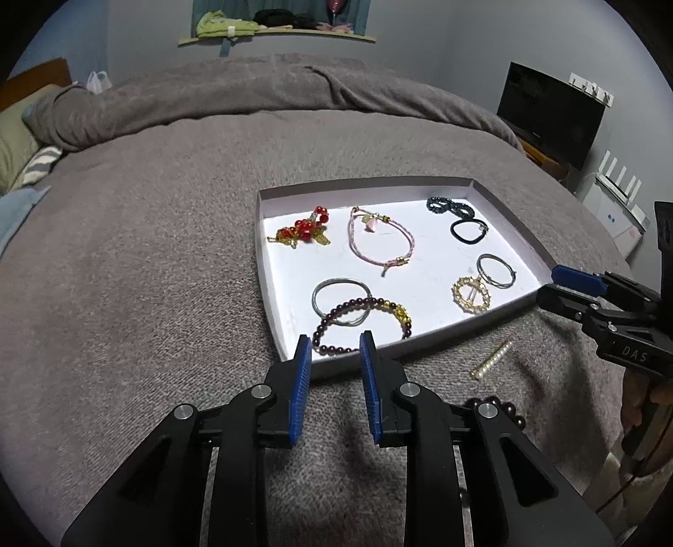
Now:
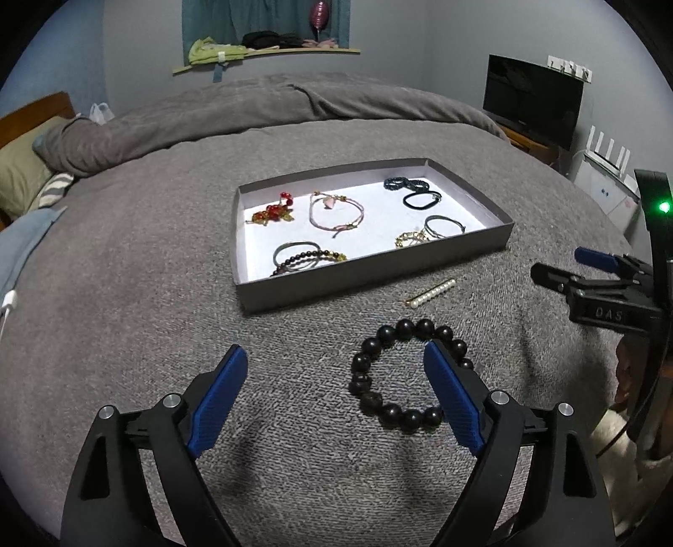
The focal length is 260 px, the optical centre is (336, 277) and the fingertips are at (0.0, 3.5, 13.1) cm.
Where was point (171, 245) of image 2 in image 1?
[170, 263]
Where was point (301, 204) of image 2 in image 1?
[336, 221]
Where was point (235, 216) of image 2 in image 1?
[258, 233]
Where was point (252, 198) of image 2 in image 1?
[275, 207]
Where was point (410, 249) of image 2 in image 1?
[483, 314]
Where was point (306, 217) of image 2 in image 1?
[345, 241]
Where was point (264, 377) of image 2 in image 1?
[327, 477]
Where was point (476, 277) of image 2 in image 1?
[529, 337]
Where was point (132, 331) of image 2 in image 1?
[130, 393]
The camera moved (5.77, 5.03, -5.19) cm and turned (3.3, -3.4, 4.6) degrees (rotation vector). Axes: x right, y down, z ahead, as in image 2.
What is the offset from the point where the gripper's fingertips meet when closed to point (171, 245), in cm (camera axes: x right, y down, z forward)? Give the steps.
In image 1: (170, 263)
Lens distortion: too large to triangulate
Depth ≈ 27.3 cm
Right of the camera ≈ -20.4 cm
Down from the camera ≈ -3.9 cm
From the fingertips = (right, down, depth) − fingertips = (-20.4, -3.9, 27.3) − (0.0, 3.5, 13.1) = (-20.4, -7.4, 14.2) cm
Between the fingers? no
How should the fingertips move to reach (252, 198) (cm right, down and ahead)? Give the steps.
In image 1: (275, 207)
Lens distortion: too large to triangulate
Depth ≈ 32.3 cm
Right of the camera ≈ -11.3 cm
Down from the camera ≈ -10.5 cm
From the fingertips = (right, down, depth) − fingertips = (-11.3, -10.5, 32.3) − (0.0, 3.5, 13.1) = (-11.3, -14.0, 19.2) cm
Between the fingers? no
